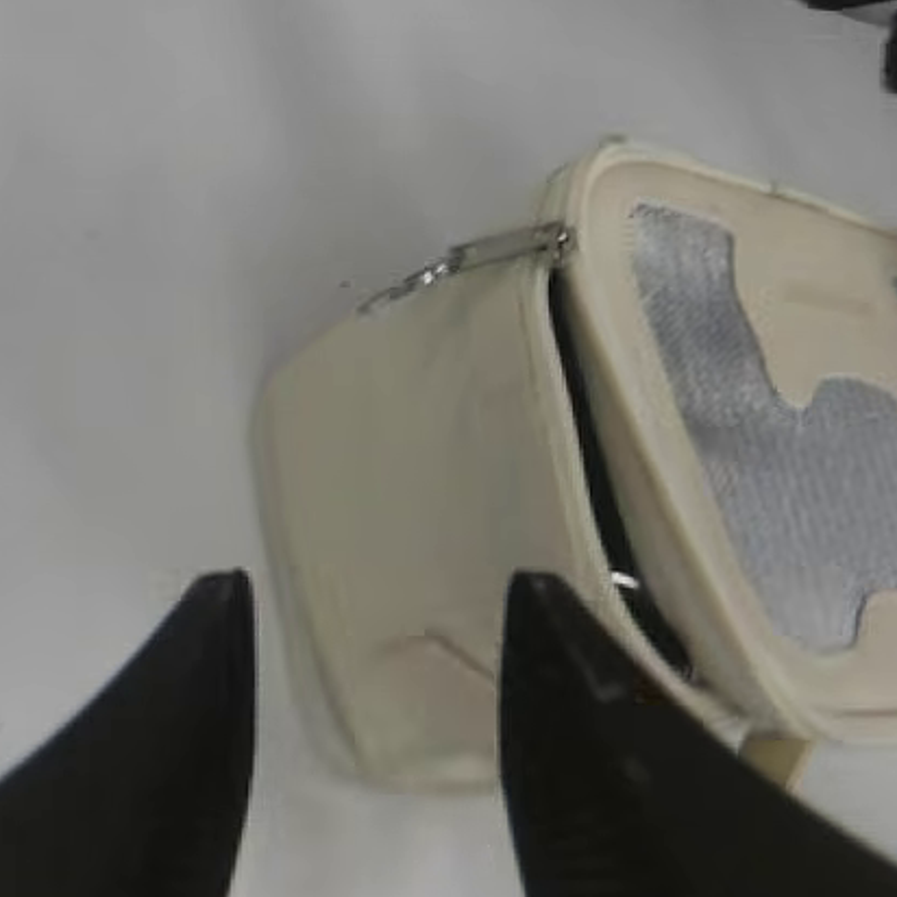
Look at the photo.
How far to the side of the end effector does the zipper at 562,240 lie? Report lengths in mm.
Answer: right: 45 mm
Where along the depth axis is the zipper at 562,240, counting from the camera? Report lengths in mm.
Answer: 250 mm
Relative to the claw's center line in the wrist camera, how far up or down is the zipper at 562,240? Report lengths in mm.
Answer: up: 12 mm
